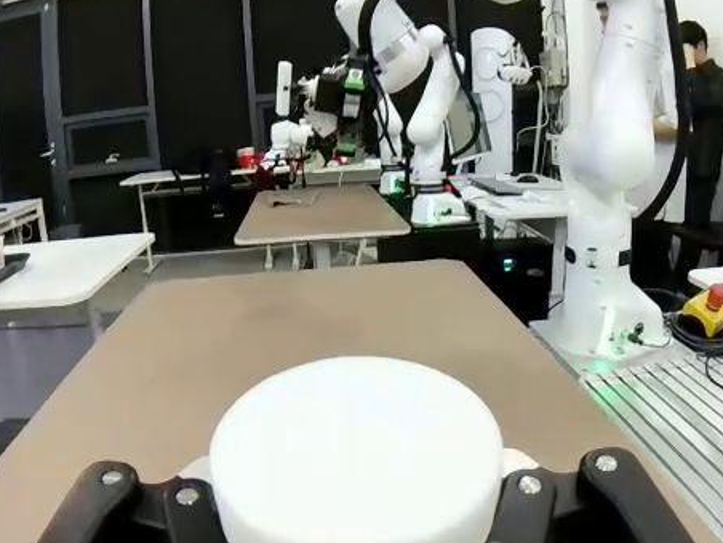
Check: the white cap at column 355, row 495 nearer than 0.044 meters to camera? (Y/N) N.
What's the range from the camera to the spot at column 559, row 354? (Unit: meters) About 0.946 meters.
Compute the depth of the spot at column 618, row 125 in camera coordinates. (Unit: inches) About 30.6 inches.
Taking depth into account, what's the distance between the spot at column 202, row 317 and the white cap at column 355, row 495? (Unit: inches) About 31.4 inches.
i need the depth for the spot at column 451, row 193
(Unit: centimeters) About 208.9 centimeters.
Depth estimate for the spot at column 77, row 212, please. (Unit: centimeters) About 455.0 centimeters.
